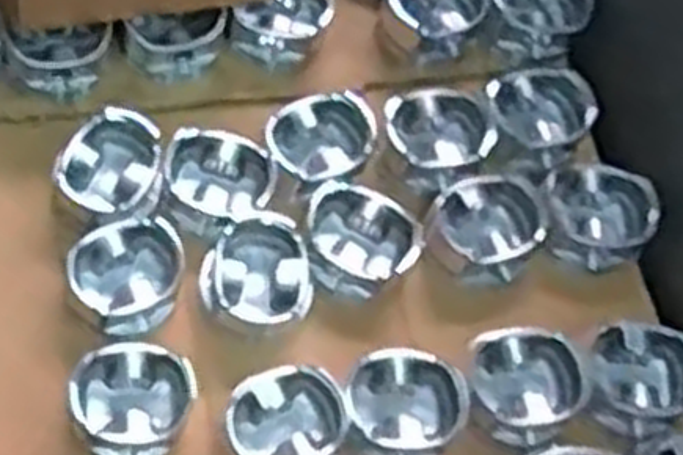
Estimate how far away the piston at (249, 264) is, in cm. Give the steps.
Opposite edges: (262, 210), (262, 332)
Physical size ≈ 8.2 cm
Size in pixels = 332 - 210 = 122 px
Focal length ≈ 1180 px
Depth = focal length * physical size / size in pixels = 1180 * 8.2 / 122 = 79.3 cm
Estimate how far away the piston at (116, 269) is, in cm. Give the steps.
Opposite edges: (128, 218), (128, 338)
Physical size ≈ 8.0 cm
Size in pixels = 338 - 218 = 120 px
Depth = focal length * physical size / size in pixels = 1180 * 8.0 / 120 = 78.7 cm
